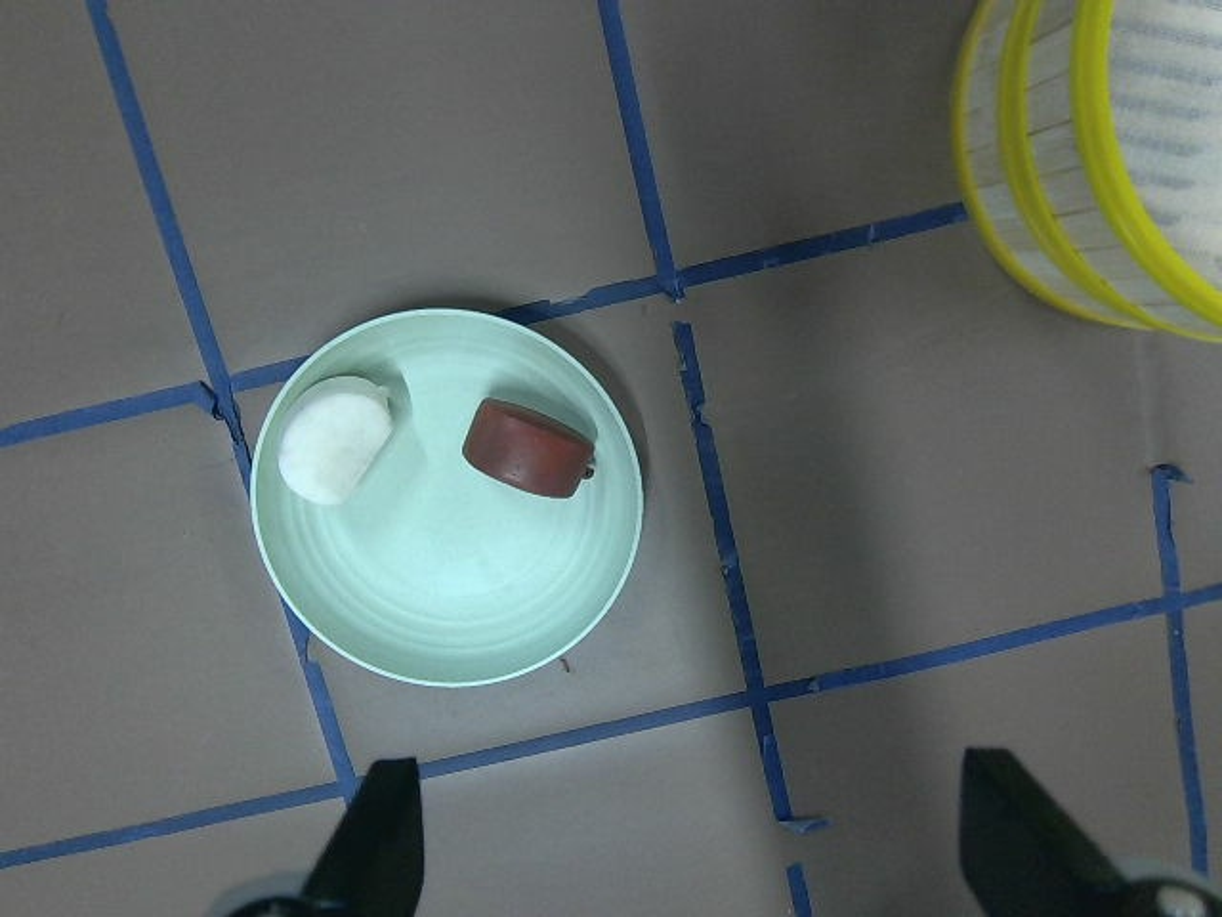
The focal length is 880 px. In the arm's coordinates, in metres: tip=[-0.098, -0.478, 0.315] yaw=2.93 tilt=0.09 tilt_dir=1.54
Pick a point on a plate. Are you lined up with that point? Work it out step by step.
Plate: at (451, 577)
Spot straight below the gripper: (630, 458)
Error right in the picture ≈ -0.099 m
Error up in the picture ≈ -0.070 m
Picture right, in the arm's axes = (cos(yaw), sin(yaw)) = (cos(2.93), sin(2.93)) = (-0.978, 0.210)
Picture up, in the arm's axes = (-sin(yaw), cos(yaw)) = (-0.210, -0.978)
Move = error right × picture right + error up × picture up = -0.099 × (-0.978, 0.210) + (-0.070) × (-0.210, -0.978) = (0.112, 0.048) m
Goal = tip + move = (-0.098, -0.478) + (0.112, 0.048) = (0.014, -0.430) m
Distance to move = √(0.112² + 0.048²) = 0.122 m
Lined up (within 0.02 m)? 0.122 ≥ 0.02, so no
